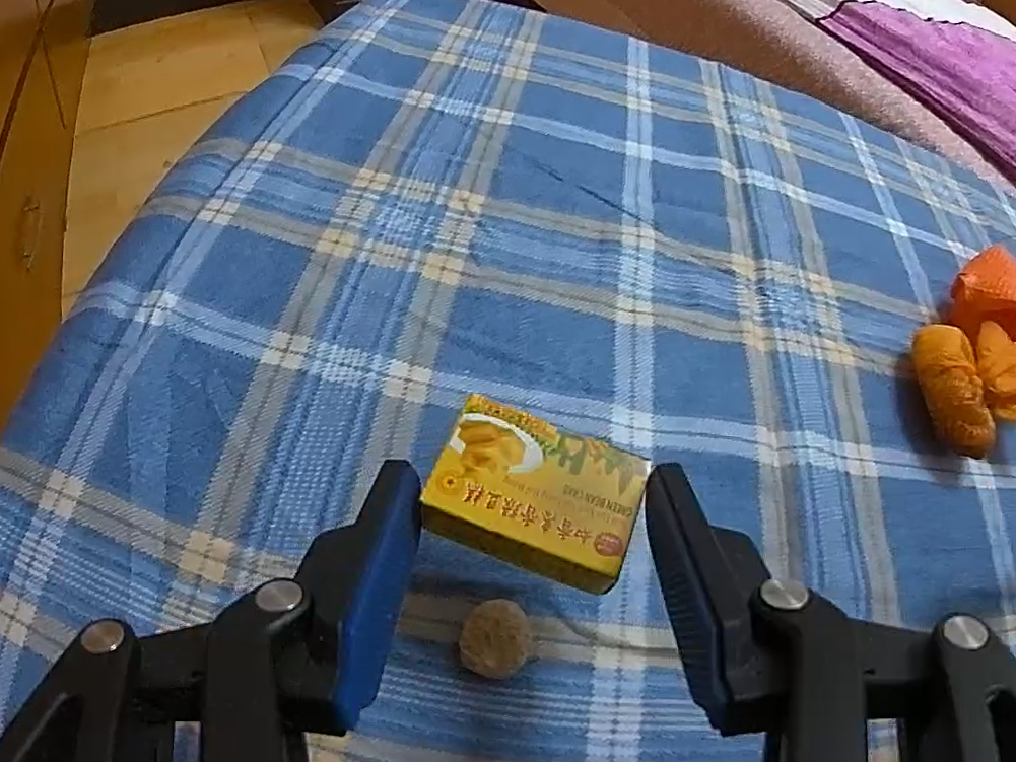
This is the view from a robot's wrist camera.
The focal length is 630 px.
What gripper opening do I need for the small yellow box located at x=522, y=490?
a. 4.9 cm
b. 8.8 cm
c. 2.7 cm
d. 1.5 cm
c
Next: overall length of the small yellow box located at x=522, y=490.
a. 8.3 cm
b. 5.7 cm
c. 2.7 cm
d. 3.9 cm
d
